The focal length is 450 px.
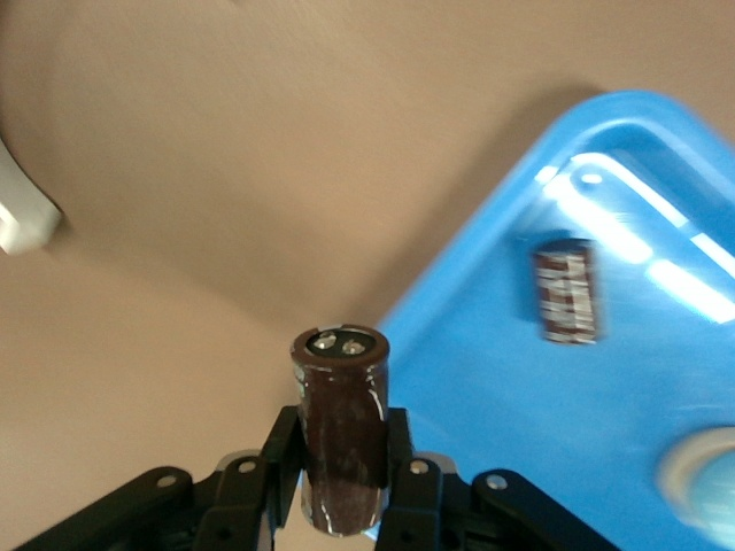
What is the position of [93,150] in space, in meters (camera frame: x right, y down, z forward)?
(-0.148, -0.069, 0.236)

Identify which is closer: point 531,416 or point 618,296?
point 618,296

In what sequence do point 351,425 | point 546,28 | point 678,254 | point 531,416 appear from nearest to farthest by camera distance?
point 351,425
point 546,28
point 678,254
point 531,416

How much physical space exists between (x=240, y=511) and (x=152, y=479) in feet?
0.11

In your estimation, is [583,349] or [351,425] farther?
[583,349]

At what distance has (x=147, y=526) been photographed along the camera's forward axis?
0.324 ft

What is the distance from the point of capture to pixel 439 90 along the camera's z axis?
210 mm

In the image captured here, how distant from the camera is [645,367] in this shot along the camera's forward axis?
0.24 m

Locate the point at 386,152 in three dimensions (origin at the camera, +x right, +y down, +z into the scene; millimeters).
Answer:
(8, -64, 221)

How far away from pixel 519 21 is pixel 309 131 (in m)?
0.11

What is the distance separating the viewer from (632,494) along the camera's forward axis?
10.35 inches

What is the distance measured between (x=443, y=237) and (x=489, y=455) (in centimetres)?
13.5

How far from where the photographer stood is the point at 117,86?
0.736 feet

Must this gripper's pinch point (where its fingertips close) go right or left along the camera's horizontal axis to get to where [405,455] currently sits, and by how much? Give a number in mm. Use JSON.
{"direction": "right", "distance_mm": 20}

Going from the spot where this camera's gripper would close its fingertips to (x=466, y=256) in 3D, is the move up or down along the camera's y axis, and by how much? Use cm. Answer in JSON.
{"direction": "up", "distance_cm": 7.3}

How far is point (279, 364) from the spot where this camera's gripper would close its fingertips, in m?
0.11

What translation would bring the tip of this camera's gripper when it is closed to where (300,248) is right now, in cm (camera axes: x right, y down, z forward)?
(-2.8, -7.9, 7.6)

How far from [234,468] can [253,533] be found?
1.34 inches

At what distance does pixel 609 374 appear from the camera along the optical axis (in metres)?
0.24

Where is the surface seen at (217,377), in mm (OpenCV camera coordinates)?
(-93, 59, 269)

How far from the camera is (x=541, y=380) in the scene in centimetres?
24.7

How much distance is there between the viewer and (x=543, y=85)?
20.5cm

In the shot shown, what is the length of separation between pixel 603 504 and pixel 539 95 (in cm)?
23.8

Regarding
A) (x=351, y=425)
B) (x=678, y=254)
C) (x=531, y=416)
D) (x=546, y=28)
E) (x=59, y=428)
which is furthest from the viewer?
(x=59, y=428)

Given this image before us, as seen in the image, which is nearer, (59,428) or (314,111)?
(314,111)

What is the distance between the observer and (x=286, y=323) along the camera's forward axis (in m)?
0.25

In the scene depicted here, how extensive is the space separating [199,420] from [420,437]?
13.9cm
